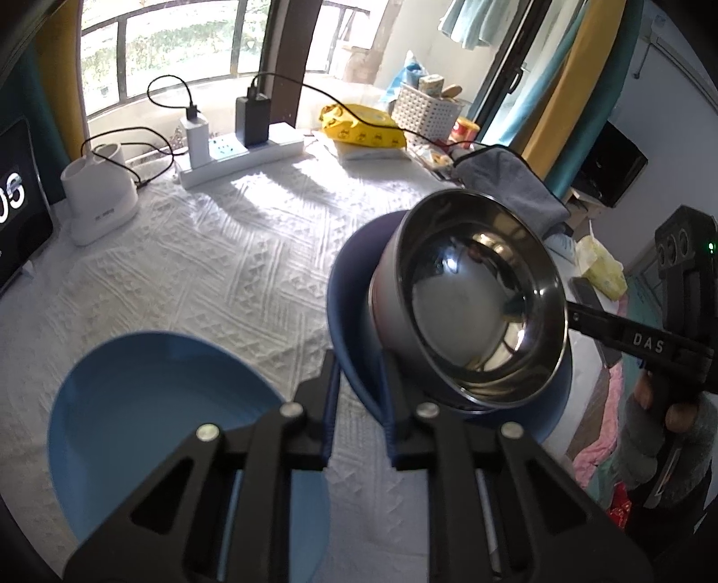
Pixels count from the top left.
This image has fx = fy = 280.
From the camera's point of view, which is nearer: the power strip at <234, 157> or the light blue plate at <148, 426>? the light blue plate
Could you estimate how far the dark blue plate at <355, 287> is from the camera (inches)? 5.9 inches
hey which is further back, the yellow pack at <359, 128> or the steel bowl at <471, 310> the yellow pack
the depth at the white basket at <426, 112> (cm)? 39.4 centimetres
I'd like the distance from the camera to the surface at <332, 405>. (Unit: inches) 3.4 inches
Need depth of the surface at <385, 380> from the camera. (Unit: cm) 9.7 centimetres
